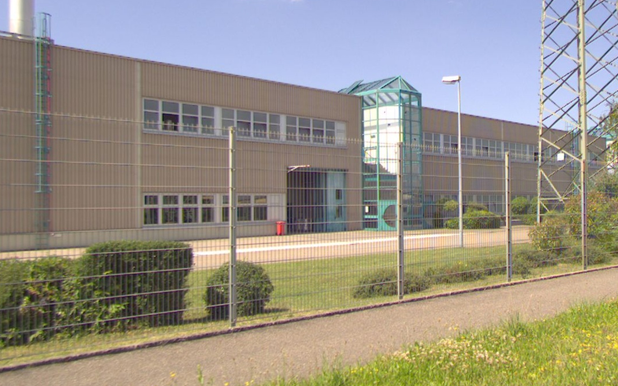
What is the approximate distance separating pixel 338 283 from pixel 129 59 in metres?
25.0

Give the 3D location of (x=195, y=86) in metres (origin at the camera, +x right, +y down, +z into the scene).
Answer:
(-6.85, -6.33, 36.57)

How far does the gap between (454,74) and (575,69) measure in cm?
576

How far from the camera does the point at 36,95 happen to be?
102 feet

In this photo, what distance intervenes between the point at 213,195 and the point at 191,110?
5195 millimetres

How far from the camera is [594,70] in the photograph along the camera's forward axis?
24943mm

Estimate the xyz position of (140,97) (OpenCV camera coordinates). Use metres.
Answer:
(-9.53, -5.29, 34.52)

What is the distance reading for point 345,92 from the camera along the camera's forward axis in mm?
44027

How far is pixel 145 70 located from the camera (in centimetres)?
3469

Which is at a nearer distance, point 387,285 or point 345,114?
point 387,285

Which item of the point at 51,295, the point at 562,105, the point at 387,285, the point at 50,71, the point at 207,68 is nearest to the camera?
the point at 51,295

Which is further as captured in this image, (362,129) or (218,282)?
(362,129)

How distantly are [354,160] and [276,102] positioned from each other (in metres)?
8.12

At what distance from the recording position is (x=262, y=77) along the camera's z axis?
39485 millimetres

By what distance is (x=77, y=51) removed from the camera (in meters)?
32.5

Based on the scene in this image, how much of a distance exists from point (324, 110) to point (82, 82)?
16.7m

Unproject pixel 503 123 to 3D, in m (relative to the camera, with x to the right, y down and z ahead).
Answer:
(20.12, -6.95, 57.28)

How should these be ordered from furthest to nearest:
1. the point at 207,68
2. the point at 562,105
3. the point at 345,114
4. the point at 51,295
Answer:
the point at 345,114 → the point at 207,68 → the point at 562,105 → the point at 51,295

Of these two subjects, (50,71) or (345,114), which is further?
(345,114)

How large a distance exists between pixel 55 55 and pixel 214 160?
405 inches

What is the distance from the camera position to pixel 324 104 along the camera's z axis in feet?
140

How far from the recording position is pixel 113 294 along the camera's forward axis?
8585 millimetres

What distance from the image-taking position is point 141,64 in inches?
1360
